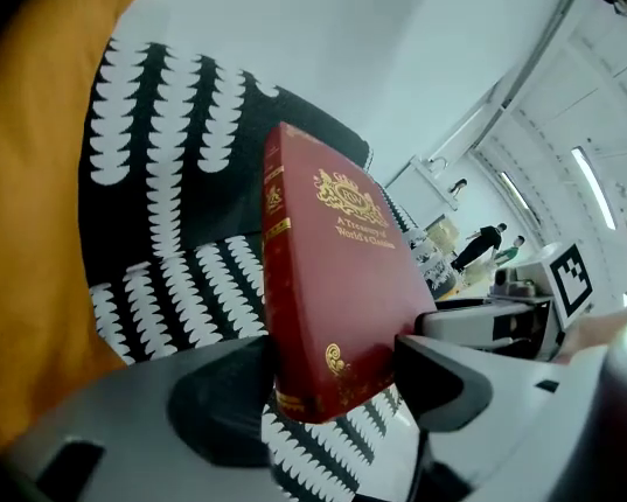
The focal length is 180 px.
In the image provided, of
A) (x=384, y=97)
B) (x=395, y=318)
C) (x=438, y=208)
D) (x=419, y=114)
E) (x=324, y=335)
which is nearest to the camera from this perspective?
(x=324, y=335)

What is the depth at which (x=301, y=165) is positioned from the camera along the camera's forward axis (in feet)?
0.408

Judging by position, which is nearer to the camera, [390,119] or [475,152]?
[390,119]

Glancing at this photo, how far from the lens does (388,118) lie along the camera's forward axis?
538 millimetres

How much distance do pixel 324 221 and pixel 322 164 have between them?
2.39 inches

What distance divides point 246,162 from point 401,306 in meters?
0.292

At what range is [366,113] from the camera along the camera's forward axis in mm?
460

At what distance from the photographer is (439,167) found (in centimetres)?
137.2

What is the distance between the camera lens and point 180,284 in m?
0.259

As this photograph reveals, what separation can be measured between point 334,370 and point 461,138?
3829mm

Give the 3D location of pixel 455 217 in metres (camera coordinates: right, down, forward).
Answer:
(4.042, -0.987, 4.062)

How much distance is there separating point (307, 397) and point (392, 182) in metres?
1.489

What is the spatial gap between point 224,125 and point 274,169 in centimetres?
16.9

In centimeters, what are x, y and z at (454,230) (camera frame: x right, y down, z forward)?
(246.3, -37.5, 251.8)

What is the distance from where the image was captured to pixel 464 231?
13.180 ft

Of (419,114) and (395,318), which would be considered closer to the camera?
(395,318)

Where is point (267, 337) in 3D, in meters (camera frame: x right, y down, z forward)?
(-0.022, 0.041, 0.078)

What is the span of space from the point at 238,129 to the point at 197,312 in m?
0.276

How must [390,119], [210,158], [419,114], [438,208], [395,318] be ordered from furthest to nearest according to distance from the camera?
[438,208] → [419,114] → [390,119] → [210,158] → [395,318]

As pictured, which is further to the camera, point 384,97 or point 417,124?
point 417,124

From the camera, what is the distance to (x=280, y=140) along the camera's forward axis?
5.08 inches

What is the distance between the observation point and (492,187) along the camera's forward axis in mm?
3248

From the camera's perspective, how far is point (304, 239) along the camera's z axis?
97 millimetres
